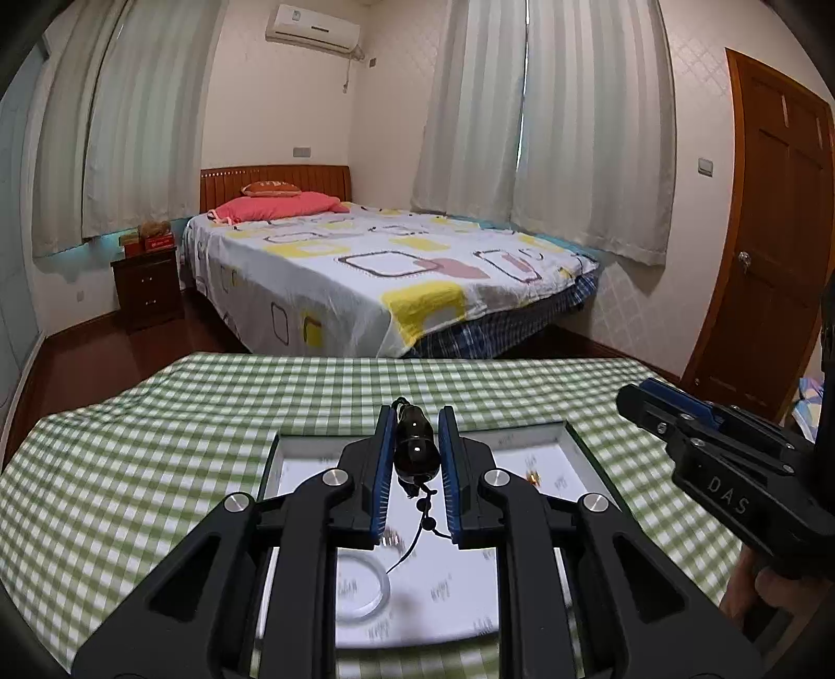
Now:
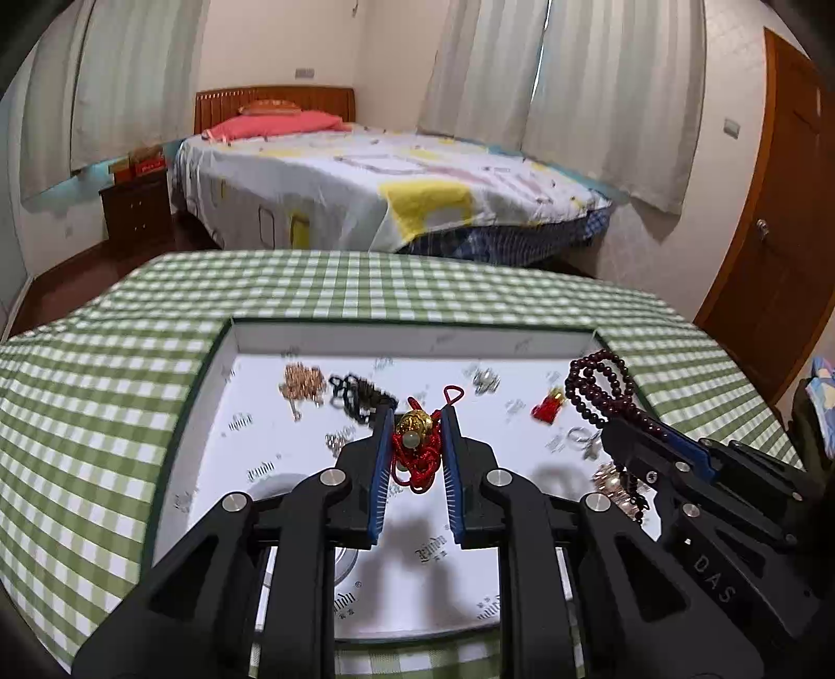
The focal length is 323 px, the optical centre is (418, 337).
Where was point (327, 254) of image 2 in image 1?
[342, 362]
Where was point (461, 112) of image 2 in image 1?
[451, 187]
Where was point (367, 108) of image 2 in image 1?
[362, 185]
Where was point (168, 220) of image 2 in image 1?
[178, 296]
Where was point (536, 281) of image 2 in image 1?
[522, 372]
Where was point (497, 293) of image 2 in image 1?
[487, 389]
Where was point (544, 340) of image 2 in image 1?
[522, 434]
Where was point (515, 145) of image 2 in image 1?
[505, 217]
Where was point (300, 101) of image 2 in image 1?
[299, 180]
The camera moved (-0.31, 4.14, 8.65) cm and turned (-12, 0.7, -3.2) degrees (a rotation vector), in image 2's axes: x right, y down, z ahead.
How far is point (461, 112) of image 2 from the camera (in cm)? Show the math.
Same point in image 1: (451, 187)
Lens distortion: too large to triangulate
Estimated depth ≈ 159.2 cm
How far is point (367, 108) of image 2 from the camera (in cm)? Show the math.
Same point in image 1: (362, 185)
Lens distortion: too large to triangulate
Estimated depth ≈ 216.5 cm
